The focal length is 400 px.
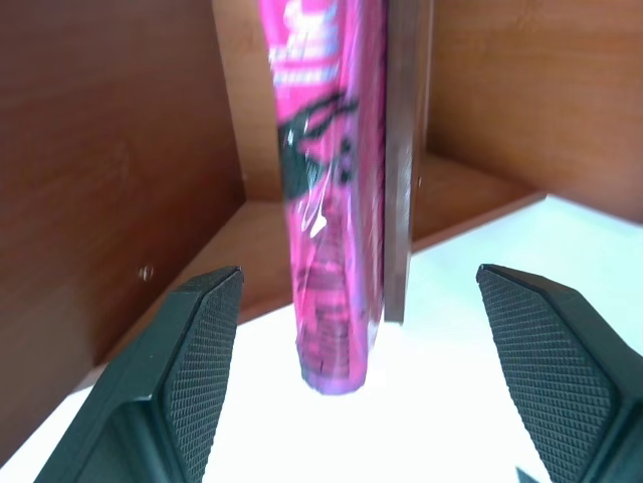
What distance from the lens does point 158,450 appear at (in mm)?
62

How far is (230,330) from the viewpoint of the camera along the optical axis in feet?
0.31

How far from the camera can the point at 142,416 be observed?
2.33 inches

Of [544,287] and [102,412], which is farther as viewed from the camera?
[544,287]

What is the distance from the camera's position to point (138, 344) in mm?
67

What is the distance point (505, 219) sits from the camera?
0.33 meters

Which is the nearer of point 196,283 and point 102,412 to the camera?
point 102,412

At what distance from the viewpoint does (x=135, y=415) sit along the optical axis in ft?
0.19

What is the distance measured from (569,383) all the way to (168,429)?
6.8cm

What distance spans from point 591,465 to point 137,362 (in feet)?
0.25

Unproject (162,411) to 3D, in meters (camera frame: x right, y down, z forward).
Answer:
(-0.024, 0.026, 0.060)

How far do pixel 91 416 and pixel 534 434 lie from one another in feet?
0.27

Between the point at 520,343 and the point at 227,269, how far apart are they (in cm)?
7.2

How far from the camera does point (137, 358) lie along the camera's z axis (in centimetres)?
6.4

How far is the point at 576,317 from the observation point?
0.07 metres

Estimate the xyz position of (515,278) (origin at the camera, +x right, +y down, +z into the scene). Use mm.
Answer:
(44, 8, 88)

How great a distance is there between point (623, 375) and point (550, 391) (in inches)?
0.59

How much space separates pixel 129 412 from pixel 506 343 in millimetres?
79

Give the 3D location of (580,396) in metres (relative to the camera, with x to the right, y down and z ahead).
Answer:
(0.044, 0.026, 0.066)

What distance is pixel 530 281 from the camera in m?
0.09
